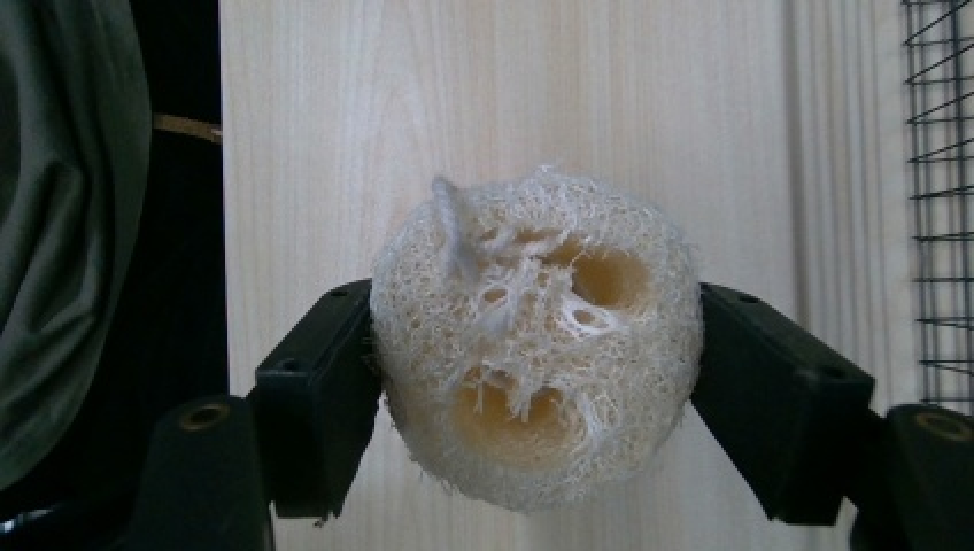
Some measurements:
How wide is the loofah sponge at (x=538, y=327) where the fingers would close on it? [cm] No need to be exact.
Approx. 5 cm.

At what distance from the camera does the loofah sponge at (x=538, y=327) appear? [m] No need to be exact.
Approx. 0.07 m.

